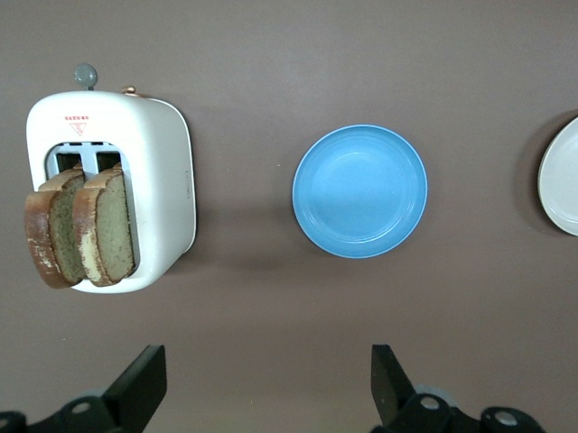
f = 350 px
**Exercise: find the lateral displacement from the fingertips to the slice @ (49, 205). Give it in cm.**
20.4cm to the left.

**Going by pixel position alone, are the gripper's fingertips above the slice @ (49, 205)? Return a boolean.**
False.

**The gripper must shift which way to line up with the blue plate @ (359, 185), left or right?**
Right.

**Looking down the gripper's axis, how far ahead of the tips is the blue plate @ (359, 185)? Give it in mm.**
372mm.

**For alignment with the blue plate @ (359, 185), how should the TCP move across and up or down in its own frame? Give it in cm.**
11.2cm to the right and 8.3cm up.

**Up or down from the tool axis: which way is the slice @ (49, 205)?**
Up.

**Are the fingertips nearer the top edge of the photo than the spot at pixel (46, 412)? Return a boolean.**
True.

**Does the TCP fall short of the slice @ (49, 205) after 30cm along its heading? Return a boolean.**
False

